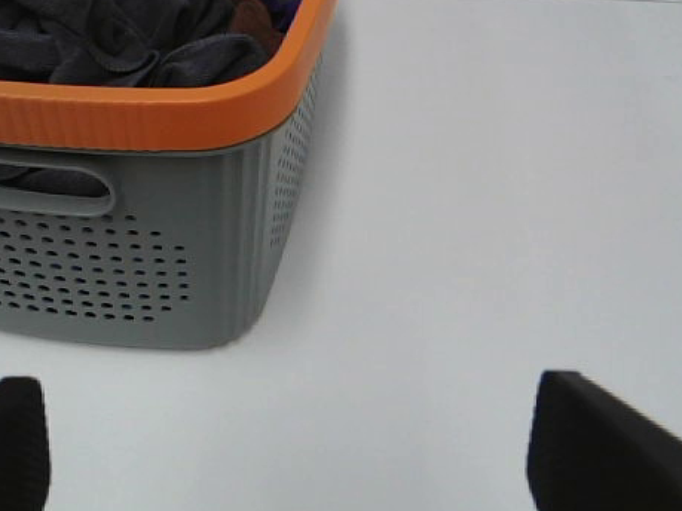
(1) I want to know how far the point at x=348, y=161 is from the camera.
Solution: In this image, the depth of the point at x=348, y=161 is roughly 541 mm.
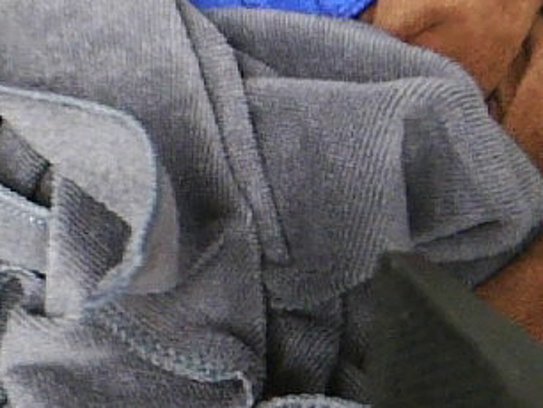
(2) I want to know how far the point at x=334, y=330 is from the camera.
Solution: In this image, the depth of the point at x=334, y=330 is roughly 234 mm.
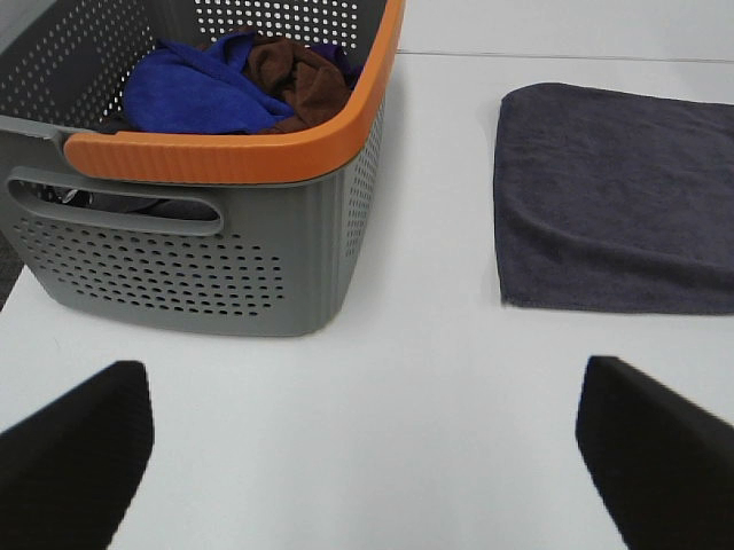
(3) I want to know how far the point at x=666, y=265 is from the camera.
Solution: In this image, the depth of the point at x=666, y=265 is roughly 470 mm.
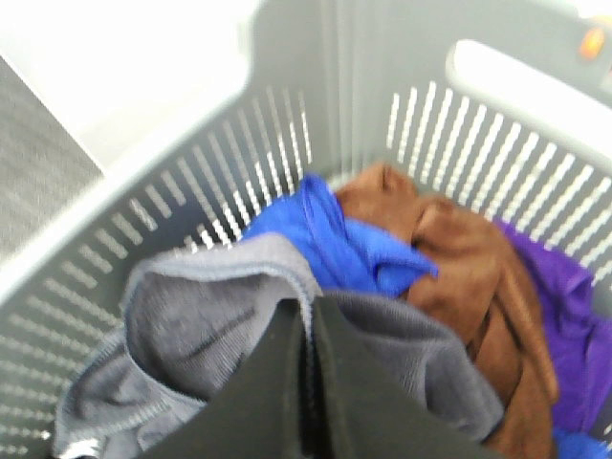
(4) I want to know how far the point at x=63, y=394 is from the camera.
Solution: In this image, the depth of the point at x=63, y=394 is roughly 267 mm.
